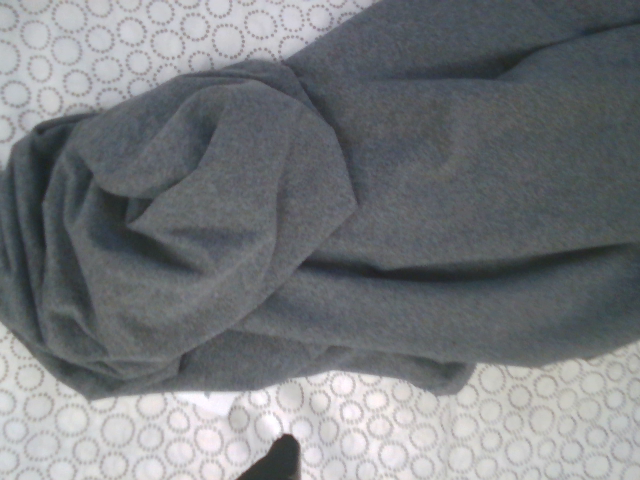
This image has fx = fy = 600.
Query: What's the depth of the dotted bedspread located at [120, 40] in this frame in cm? Digits only.
Result: 30.9
Query: What's the depth of pixel [334, 216] in this frame in cm? Digits only.
Result: 29.5
Query: What's the depth of pixel [174, 105] in this frame in cm? Digits only.
Result: 27.0
Query: What's the depth of pixel [404, 305] in this frame in cm? Digits only.
Result: 30.2
Query: What's the depth of pixel [135, 429] in this frame in cm? Digits only.
Result: 32.2
Query: What's the depth of pixel [602, 194] in this frame in cm? Digits only.
Result: 31.6
Query: Please compute the straight-line distance between pixel [592, 356] and the dotted bedspread located at [120, 40]. Use cm. Digits only.
Result: 29.1
Query: what is distance of pixel [597, 156] to the camera
Use cm. Digits only.
Result: 31.3
